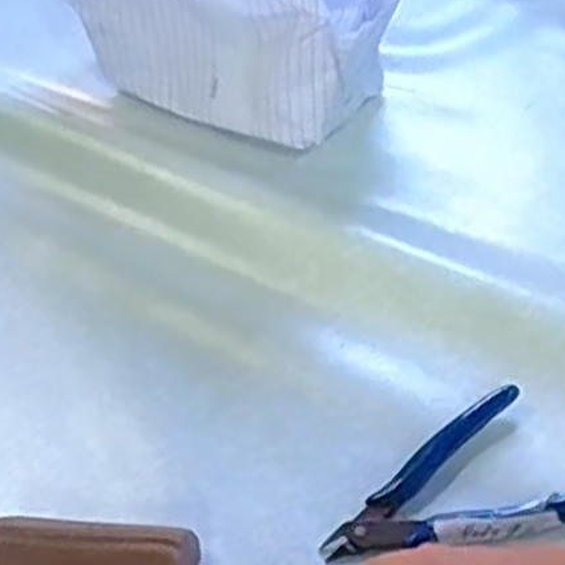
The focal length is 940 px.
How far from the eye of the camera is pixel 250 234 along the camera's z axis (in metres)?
0.546

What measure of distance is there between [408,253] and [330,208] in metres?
0.061

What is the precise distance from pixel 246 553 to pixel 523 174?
29.5cm

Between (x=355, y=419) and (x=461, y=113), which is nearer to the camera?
(x=355, y=419)

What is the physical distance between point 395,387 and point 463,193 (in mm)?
153

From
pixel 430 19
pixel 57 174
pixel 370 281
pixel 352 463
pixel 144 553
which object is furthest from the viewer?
pixel 430 19

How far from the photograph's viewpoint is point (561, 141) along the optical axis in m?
0.600

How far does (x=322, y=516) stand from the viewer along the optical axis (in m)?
0.429

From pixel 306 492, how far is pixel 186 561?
6.6cm

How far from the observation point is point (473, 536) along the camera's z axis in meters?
0.408

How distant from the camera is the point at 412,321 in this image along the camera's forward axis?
498 mm

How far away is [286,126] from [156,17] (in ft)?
0.379

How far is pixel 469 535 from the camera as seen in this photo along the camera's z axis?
40.8 cm

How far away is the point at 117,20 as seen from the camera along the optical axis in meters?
0.612

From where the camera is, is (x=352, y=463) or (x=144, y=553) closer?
(x=144, y=553)

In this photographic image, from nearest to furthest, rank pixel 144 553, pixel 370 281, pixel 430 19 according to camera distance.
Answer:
pixel 144 553, pixel 370 281, pixel 430 19

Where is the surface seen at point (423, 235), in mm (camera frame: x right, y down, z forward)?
(80, -27, 535)

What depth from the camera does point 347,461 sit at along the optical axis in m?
0.446

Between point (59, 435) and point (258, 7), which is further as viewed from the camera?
point (258, 7)

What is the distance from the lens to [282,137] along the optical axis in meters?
0.580

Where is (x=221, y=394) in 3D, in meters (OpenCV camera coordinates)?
(-0.031, 0.056, 0.478)

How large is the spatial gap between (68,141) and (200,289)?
170 millimetres

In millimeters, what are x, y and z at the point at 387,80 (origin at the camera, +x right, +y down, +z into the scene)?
(73, -140, 646)
